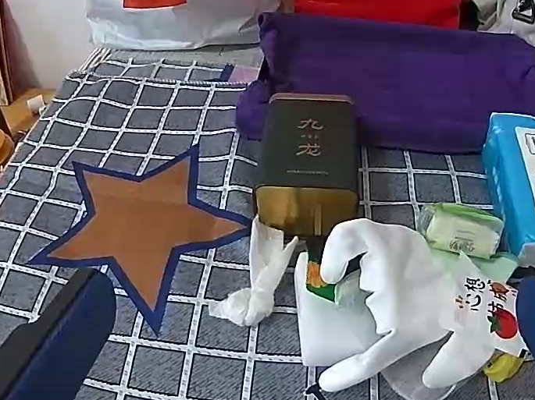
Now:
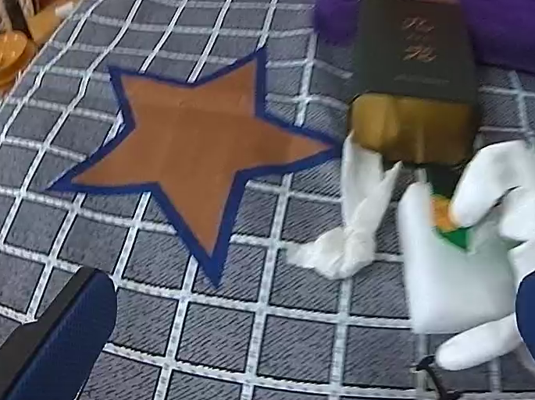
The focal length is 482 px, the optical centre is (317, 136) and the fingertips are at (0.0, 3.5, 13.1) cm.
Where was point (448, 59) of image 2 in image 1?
[332, 153]
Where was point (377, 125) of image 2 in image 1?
[281, 208]
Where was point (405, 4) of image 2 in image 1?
[305, 105]
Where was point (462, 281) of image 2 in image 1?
[336, 326]
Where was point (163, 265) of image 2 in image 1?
[118, 319]
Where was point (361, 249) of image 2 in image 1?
[260, 304]
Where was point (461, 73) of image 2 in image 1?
[341, 164]
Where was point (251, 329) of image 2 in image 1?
[183, 364]
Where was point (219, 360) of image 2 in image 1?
[159, 387]
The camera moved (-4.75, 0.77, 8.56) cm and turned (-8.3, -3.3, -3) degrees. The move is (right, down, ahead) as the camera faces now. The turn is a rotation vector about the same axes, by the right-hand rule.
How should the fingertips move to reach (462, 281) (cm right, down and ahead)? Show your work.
In image 1: (336, 326)
Lens distortion: too large to triangulate
Depth by eye: about 22.0 cm
Right of the camera: about 7.1 cm
Down from the camera: about 7.1 cm
Offset = (right, down, depth) - fingertips = (7.1, 7.1, 22.0) - (0.0, 3.5, 13.1) = (7.1, 3.6, 8.9) cm
Would the fingertips close on that exact spot? no
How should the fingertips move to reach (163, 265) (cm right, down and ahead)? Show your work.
In image 1: (118, 319)
Lens distortion: too large to triangulate
Depth by eye: about 25.7 cm
Right of the camera: about -8.8 cm
Down from the camera: about 7.4 cm
Offset = (right, down, depth) - fingertips = (-8.8, 7.4, 25.7) - (0.0, 3.5, 13.1) = (-8.8, 3.9, 12.6) cm
Would the fingertips close on that exact spot? no
